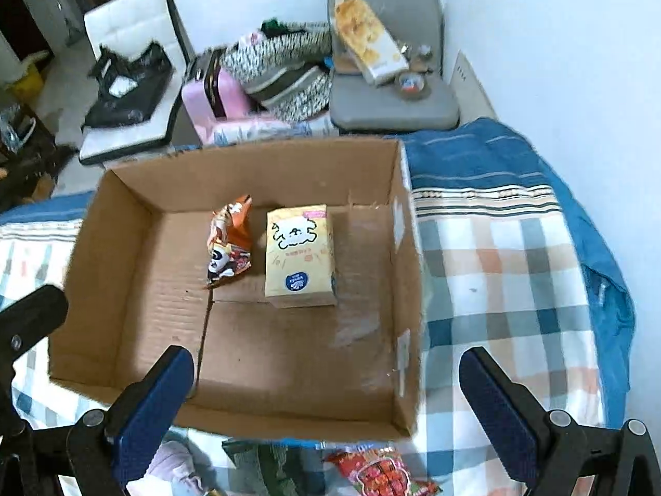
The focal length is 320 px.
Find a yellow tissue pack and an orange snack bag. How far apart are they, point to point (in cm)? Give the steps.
Yellow tissue pack: at (299, 255), depth: about 29.2 cm
Orange snack bag: at (229, 242), depth: about 32.0 cm
Gap in the image plane: about 7.6 cm
Depth gap = 32.0 - 29.2 = 2.8 cm
Total distance = sqrt(gap in the image plane^2 + depth gap^2) = sqrt(7.6^2 + 2.8^2) = 8.1 cm
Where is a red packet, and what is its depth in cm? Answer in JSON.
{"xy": [383, 481], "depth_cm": 24.1}
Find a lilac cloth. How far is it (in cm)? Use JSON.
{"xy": [175, 466], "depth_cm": 24.9}
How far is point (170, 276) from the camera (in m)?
0.35
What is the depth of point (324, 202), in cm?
36.5
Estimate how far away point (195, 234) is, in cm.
37.0
